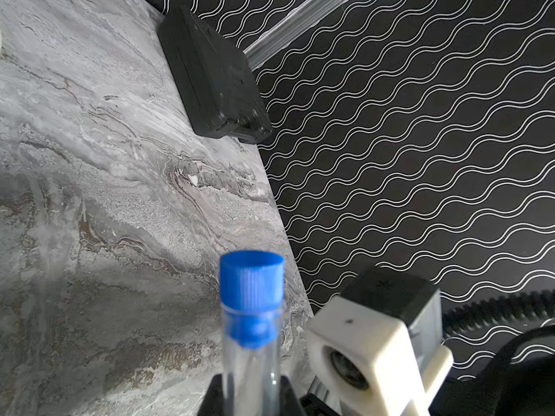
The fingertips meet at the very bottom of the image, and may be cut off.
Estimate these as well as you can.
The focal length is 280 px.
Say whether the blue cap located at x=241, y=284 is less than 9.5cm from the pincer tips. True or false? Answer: True.
